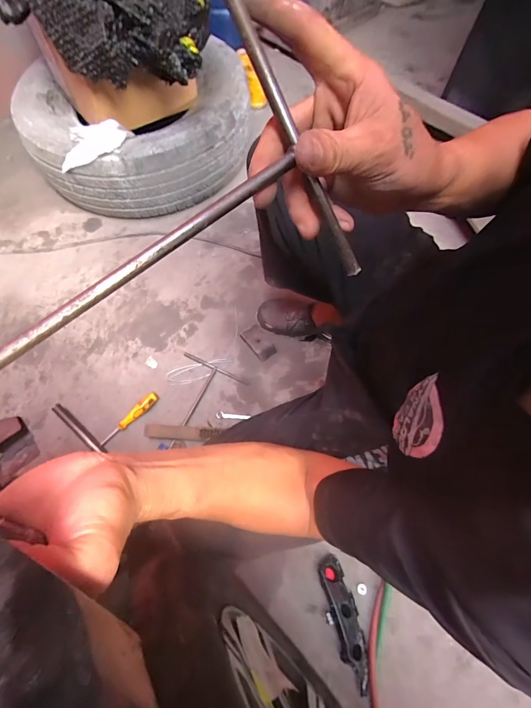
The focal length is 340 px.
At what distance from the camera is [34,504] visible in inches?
8.08

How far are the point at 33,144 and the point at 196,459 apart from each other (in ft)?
3.575

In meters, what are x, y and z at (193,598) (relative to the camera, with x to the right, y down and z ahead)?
(-0.071, 0.237, 0.342)

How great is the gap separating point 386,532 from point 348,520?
4.0 cm

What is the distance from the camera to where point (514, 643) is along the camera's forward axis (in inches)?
8.26

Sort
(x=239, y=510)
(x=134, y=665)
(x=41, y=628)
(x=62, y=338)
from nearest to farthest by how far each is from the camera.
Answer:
1. (x=41, y=628)
2. (x=134, y=665)
3. (x=239, y=510)
4. (x=62, y=338)

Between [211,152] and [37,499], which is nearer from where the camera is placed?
[37,499]

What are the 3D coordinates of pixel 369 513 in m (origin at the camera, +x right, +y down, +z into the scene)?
(0.089, 0.137, 0.303)

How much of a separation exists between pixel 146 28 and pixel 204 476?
0.937m

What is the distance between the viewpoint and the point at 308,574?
704 mm

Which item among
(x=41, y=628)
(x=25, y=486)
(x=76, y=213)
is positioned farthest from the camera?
(x=76, y=213)

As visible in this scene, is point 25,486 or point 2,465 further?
point 2,465

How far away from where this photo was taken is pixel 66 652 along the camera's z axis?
4.87 inches

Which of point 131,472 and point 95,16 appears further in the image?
point 95,16

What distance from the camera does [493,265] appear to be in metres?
0.535

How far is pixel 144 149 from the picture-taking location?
0.898 metres

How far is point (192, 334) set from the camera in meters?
0.896

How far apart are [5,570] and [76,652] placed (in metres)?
0.039

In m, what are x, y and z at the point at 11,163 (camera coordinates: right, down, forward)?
(-0.918, -0.689, 1.195)

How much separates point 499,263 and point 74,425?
2.863 feet

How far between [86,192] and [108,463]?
1.015 m

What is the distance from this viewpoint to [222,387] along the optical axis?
33.15 inches

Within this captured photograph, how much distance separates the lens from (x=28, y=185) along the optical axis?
3.766 ft
